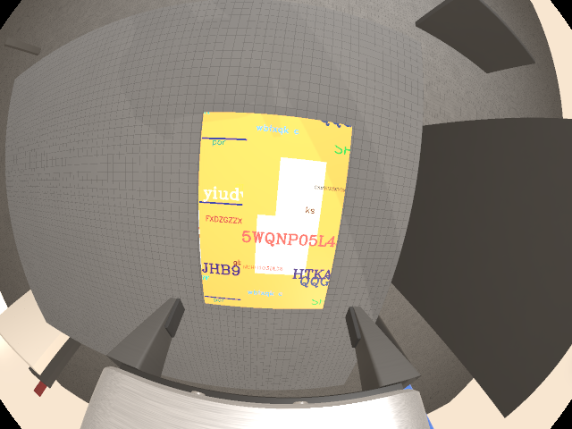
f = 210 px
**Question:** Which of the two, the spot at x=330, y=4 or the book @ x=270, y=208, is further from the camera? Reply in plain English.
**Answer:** It's the spot at x=330, y=4.

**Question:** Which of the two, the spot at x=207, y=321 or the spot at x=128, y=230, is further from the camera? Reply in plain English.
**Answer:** It's the spot at x=207, y=321.

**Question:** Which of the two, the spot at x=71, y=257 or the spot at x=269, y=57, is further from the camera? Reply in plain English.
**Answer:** It's the spot at x=71, y=257.

